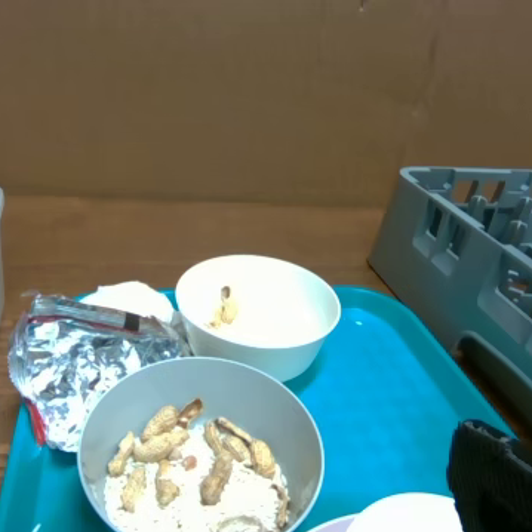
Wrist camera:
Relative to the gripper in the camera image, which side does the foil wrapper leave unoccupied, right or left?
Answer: right
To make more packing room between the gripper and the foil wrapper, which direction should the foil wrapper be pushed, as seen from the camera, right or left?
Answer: left
